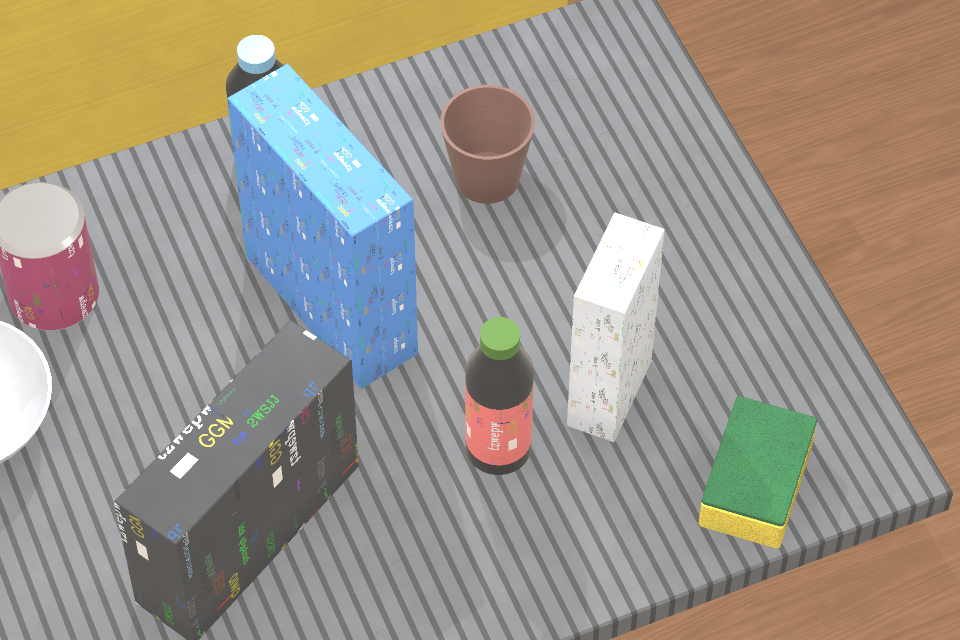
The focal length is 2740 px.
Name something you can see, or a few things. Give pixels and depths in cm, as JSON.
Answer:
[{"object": "sponge", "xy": [757, 472], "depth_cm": 210.1}]

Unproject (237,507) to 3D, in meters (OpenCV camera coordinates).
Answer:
(-0.176, 0.136, 1.991)

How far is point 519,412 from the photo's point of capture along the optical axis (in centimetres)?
207.9

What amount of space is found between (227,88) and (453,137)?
0.194m

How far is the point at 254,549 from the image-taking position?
6.763 ft

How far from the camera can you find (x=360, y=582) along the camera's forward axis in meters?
2.093

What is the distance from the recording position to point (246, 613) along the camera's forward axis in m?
2.078

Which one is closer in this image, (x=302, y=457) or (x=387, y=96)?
(x=302, y=457)

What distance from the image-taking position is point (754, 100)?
324.6 centimetres

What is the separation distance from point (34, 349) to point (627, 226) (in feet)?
1.584

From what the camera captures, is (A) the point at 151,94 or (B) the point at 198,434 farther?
(A) the point at 151,94

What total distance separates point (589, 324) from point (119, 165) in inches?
19.39

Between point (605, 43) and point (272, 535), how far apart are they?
579 mm

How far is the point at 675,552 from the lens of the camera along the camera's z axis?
6.918ft

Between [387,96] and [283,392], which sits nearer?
[283,392]

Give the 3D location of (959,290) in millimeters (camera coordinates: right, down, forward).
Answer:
(542, -33, 3094)

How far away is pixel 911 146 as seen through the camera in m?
3.208

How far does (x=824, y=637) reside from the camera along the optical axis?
2.848 metres
